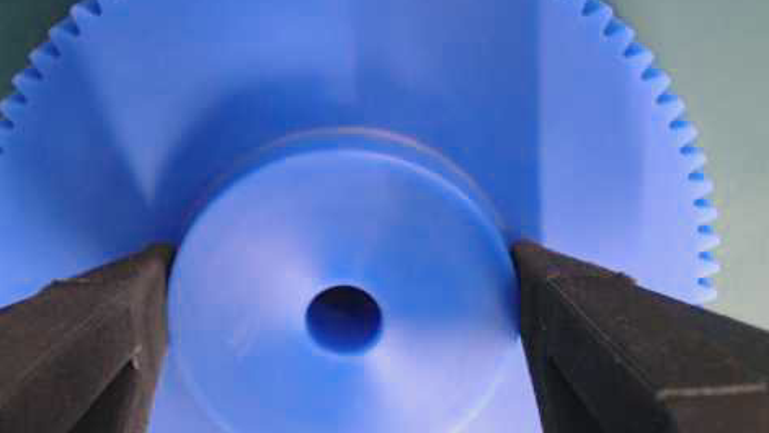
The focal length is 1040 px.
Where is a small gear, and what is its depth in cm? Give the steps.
Position in the image: (342, 322)
Edges: (165, 369), (639, 45)
Apparent span = √((639 − 165)² + (369 − 45)²) = 574 px
True span ≈ 9.2 cm
Depth = focal length × true span ÷ apparent span = 1040 × 9.2 ÷ 574 = 16.7 cm
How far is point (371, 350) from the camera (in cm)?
16.2
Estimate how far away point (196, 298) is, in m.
0.16
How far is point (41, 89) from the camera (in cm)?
16.1
